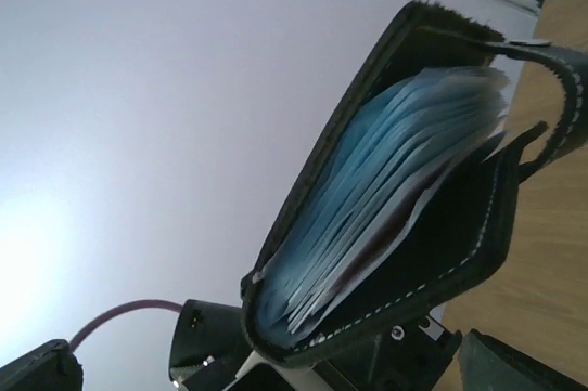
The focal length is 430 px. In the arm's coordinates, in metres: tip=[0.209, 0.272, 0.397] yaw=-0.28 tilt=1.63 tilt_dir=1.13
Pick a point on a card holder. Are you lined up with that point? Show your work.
Card holder: at (455, 246)
Where the gripper would land if lowered vertically: (309, 372)
Offset right in the picture: about 0.042 m
Offset up in the picture: about -0.011 m (measured parallel to the ground, though from here the point appears above the landing spot)
Picture right, in the arm's axes = (cos(yaw), sin(yaw)) = (cos(-0.28), sin(-0.28)) = (0.961, -0.276)
Picture up, in the arm's axes = (-sin(yaw), cos(yaw)) = (0.276, 0.961)
Move = offset right * picture right + offset up * picture up = 0.042 * (0.961, -0.276) + (-0.011) * (0.276, 0.961) = (0.037, -0.022) m
Goal = tip + move = (0.209, 0.272) + (0.037, -0.022) = (0.246, 0.250) m
Distance to move = sqrt(0.037^2 + (-0.022)^2) = 0.043 m
Lined up (within 0.02 m)? 0.043 >= 0.02, so no
